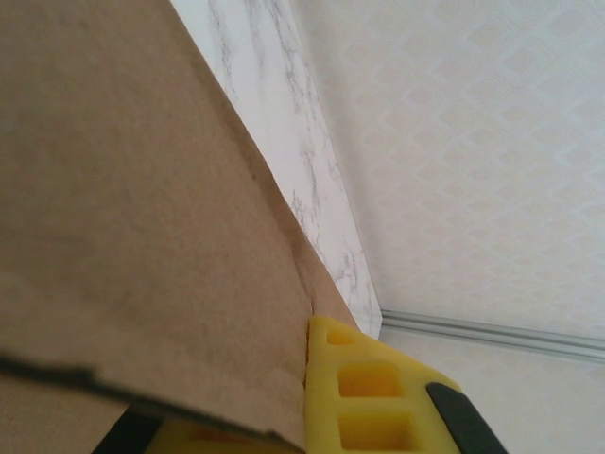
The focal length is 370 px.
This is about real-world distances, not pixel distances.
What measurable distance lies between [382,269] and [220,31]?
0.586m

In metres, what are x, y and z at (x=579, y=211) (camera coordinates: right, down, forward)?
(0.381, -0.019, 0.502)

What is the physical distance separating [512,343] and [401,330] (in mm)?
232

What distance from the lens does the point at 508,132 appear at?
0.453 meters

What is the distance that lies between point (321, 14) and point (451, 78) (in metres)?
0.169

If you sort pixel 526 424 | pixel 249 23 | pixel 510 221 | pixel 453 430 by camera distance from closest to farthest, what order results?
pixel 453 430 < pixel 249 23 < pixel 510 221 < pixel 526 424

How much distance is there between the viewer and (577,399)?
0.676 meters

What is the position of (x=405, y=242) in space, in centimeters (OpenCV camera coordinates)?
(19.2, 3.2, 68.4)

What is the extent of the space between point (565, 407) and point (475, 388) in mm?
149

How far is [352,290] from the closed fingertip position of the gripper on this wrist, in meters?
0.558

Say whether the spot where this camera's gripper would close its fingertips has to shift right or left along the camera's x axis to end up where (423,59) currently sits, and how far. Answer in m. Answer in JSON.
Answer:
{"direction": "right", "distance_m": 0.140}

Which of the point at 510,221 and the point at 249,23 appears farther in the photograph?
the point at 510,221

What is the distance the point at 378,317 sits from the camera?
2.676 ft

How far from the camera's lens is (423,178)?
21.80 inches

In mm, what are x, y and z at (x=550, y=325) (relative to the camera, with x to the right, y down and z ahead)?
(491, 198, 721)

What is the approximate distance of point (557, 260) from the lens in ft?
1.917

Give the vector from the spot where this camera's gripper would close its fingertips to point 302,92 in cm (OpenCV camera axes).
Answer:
(0.0, -18.6, 33.9)

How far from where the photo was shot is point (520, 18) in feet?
1.187

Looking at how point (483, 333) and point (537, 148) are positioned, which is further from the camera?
point (483, 333)

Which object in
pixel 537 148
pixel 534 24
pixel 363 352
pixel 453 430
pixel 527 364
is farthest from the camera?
pixel 527 364

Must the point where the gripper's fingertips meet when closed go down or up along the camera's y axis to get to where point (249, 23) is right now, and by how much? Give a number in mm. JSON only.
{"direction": "up", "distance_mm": 214}

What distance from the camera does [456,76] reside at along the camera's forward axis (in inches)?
16.72

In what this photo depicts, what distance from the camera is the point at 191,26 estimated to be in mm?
269

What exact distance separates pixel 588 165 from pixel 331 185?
320 mm

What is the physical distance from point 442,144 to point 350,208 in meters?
0.176

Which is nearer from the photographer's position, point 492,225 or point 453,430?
point 453,430

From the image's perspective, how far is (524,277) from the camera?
643 millimetres
